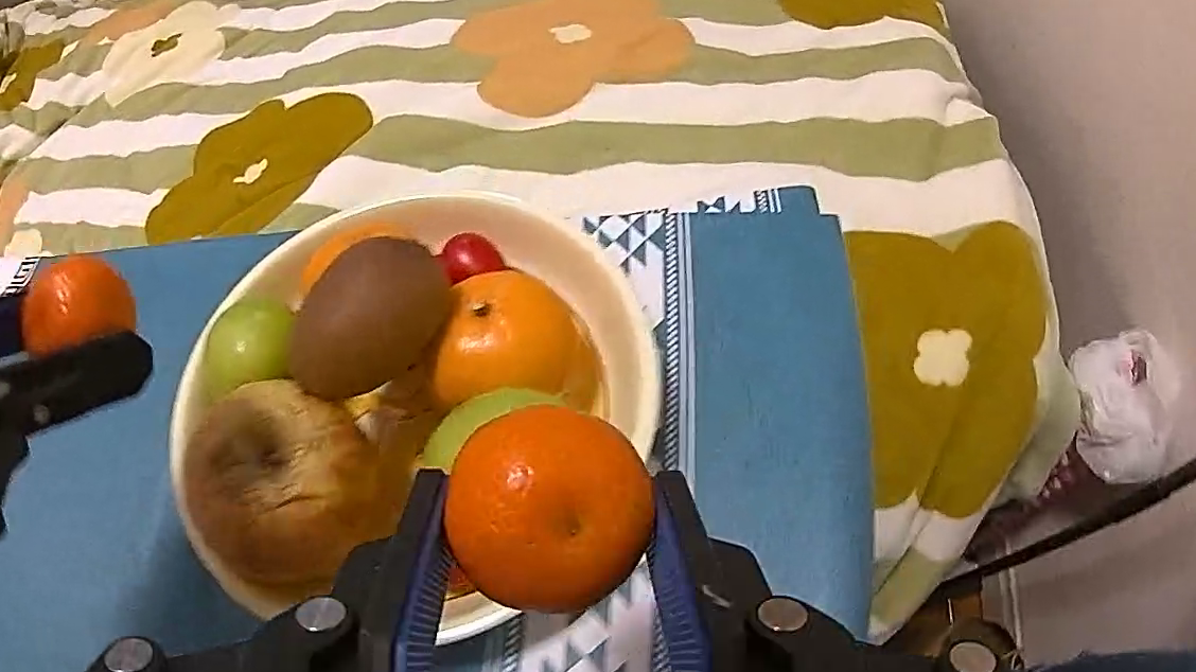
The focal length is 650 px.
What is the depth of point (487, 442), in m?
0.110
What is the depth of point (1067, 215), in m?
0.620
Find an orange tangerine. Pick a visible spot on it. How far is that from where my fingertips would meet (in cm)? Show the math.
Where the fingertips would meet: at (549, 506), depth ≈ 12.9 cm
Orange tangerine: at (549, 506), depth ≈ 10.3 cm
Forward = object depth - fingertip depth = 10.3 - 12.9 = -2.6 cm
Right of the fingertips ≈ 0.0 cm
Down from the fingertips ≈ -0.8 cm
Straight-line distance = sqrt(forward^2 + right^2 + down^2) = sqrt((-2.6)^2 + 0.0^2 + (-0.8)^2) = 2.7 cm
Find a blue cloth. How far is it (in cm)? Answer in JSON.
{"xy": [767, 366], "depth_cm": 25.2}
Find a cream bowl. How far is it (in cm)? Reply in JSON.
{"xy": [639, 345], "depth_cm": 23.2}
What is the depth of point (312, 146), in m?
0.673
